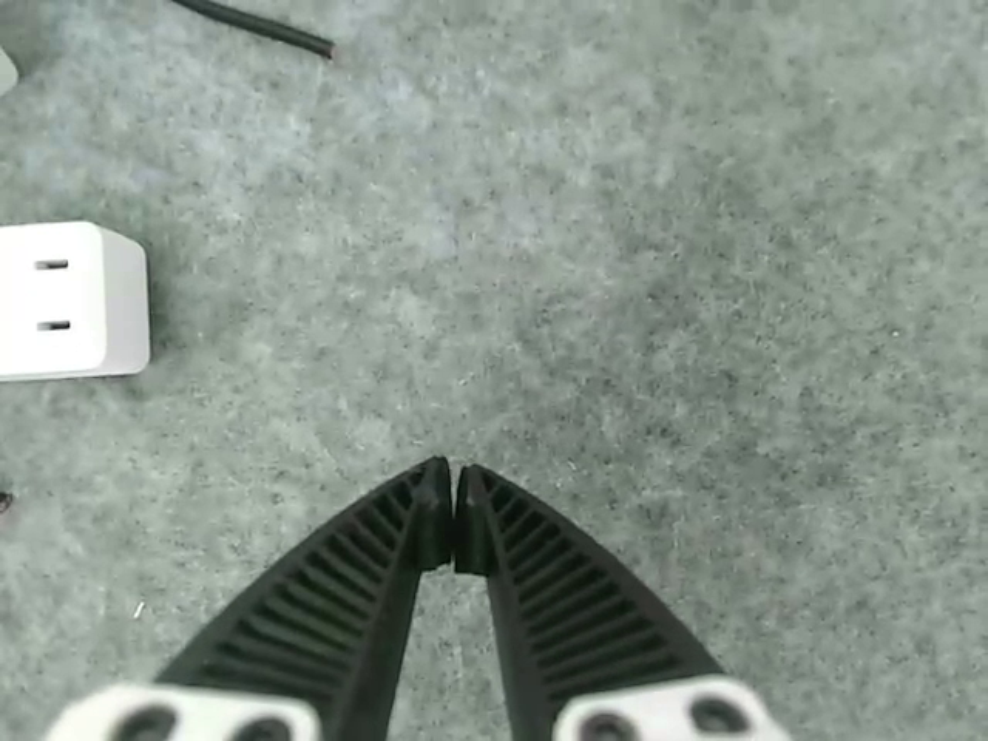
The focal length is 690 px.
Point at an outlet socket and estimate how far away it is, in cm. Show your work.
Pixel: (70, 301)
Endpoints: (69, 223), (76, 377)
Size in pixels = sqrt((76 - 69)^2 + (377 - 223)^2) = 154 px
Real size: about 3.0 cm
Depth = focal length * real size / size in pixels = 690 * 3.0 / 154 = 13.4 cm
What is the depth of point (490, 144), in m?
0.161
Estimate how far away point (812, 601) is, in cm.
16.1
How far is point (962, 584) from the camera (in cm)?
16.2
